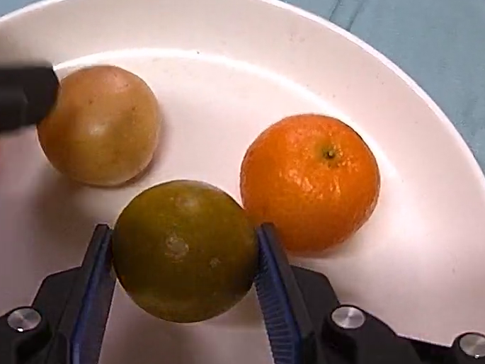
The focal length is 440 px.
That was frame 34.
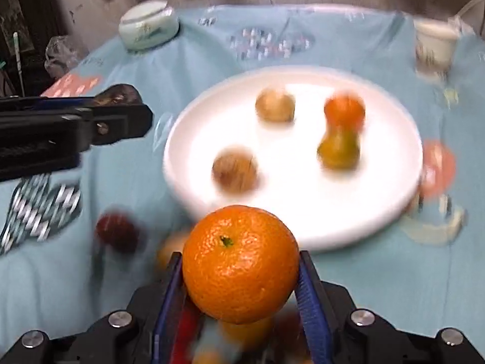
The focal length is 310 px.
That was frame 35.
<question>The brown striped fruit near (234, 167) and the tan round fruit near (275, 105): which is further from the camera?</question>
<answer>tan round fruit</answer>
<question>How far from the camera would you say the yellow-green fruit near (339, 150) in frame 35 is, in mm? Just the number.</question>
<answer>267</answer>
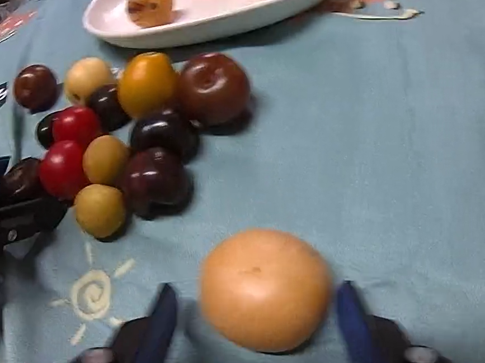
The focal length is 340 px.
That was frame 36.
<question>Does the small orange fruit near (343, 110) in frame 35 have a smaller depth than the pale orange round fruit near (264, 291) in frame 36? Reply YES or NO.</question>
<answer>NO</answer>
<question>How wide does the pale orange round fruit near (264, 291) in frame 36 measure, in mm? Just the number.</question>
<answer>44</answer>
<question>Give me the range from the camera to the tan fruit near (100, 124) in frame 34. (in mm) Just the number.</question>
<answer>146</answer>
